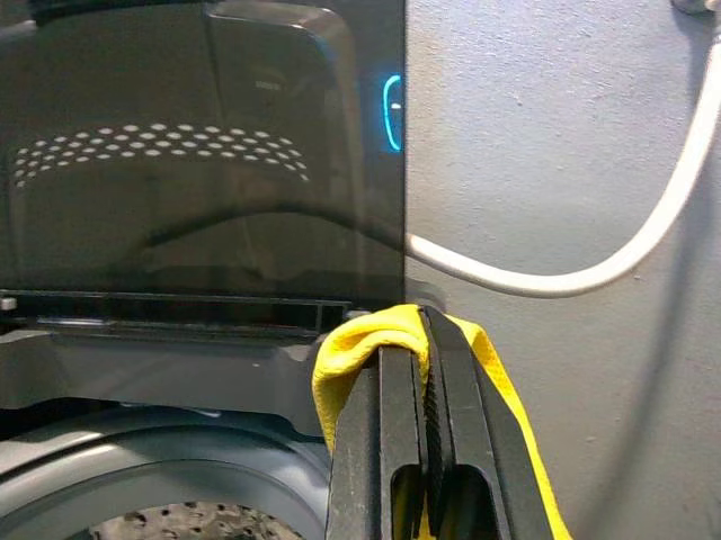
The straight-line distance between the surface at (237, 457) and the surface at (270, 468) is 4 cm.
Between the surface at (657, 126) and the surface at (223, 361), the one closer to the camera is the surface at (223, 361).
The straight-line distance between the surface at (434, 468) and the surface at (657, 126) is 50 cm.
